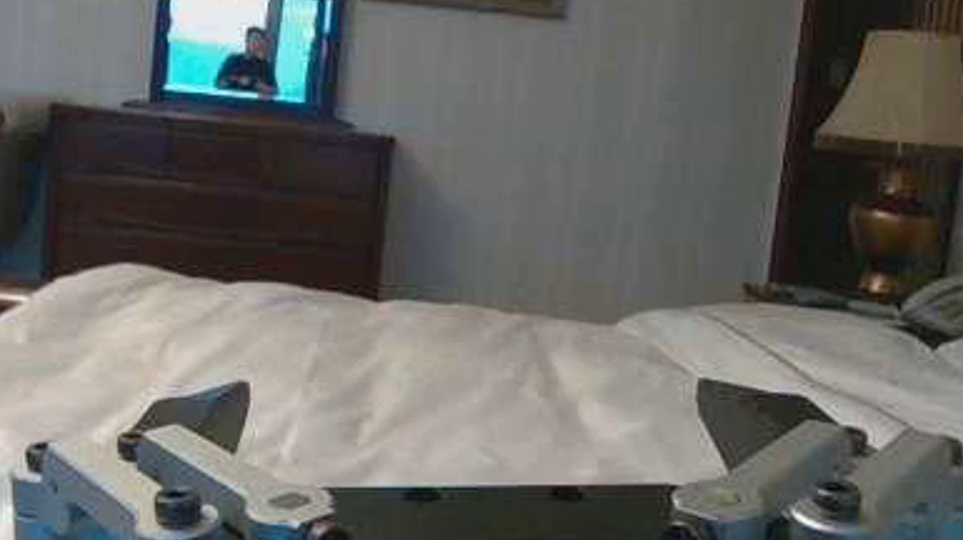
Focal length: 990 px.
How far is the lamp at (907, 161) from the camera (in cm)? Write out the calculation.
Real size ≈ 57.0 cm
Opposite edges: (872, 34), (931, 248)
Size in pixels = √((931 - 872)² + (248 - 34)²) = 222 px
Distance = focal length × real size / size in pixels = 990 × 57.0 / 222 = 254.2 cm
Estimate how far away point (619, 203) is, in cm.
377.3
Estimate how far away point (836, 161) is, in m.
3.52
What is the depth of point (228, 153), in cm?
322.7
